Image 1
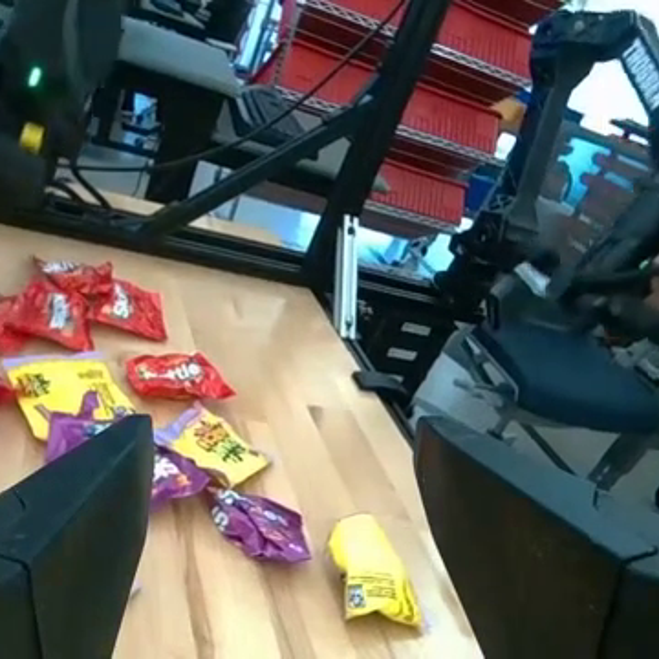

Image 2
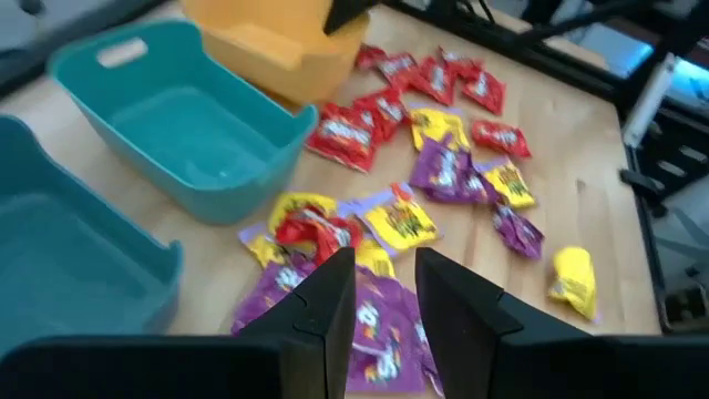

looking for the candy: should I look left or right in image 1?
left

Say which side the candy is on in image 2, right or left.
right

